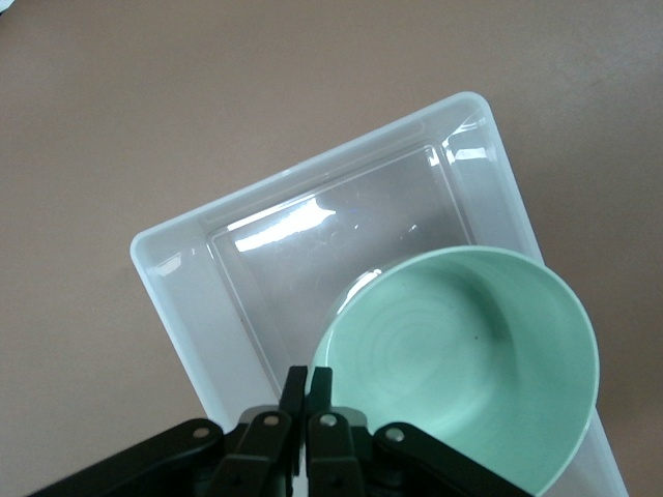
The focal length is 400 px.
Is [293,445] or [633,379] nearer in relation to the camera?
[293,445]

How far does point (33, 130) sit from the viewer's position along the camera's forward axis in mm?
354

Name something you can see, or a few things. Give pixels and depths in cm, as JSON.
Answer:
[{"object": "bowl", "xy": [466, 362], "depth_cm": 21.3}]

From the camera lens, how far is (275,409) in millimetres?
125

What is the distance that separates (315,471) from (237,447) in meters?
0.025

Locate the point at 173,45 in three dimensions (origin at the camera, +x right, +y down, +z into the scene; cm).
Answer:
(-13.7, -17.7, 33.9)

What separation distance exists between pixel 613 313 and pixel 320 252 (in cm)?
26.1

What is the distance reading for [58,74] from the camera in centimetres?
34.7

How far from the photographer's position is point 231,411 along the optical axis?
29.6 centimetres

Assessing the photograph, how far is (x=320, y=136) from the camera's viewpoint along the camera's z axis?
341 mm

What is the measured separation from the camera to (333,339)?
0.667 ft

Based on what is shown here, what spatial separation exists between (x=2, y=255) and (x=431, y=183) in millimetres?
397

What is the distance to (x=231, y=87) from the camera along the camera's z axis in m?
0.340

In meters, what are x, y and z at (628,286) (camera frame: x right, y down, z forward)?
(0.253, 0.029, 0.342)

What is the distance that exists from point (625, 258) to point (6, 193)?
1.806ft

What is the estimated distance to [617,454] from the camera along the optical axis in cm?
36.3

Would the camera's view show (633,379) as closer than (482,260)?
No

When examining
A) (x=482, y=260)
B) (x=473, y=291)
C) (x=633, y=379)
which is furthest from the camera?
(x=633, y=379)
